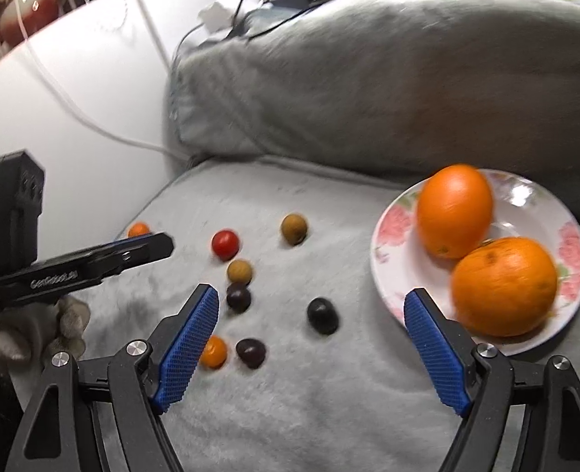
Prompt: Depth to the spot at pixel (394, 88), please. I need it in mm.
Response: 216 millimeters.

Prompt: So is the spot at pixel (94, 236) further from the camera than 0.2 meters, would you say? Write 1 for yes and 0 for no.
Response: 1

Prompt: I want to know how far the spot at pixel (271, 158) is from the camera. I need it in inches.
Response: 16.8 inches.

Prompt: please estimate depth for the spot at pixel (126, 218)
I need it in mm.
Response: 472 millimeters.

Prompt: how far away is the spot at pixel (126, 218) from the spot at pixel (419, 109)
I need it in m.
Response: 0.493 meters.

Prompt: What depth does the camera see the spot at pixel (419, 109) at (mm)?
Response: 217 millimeters.

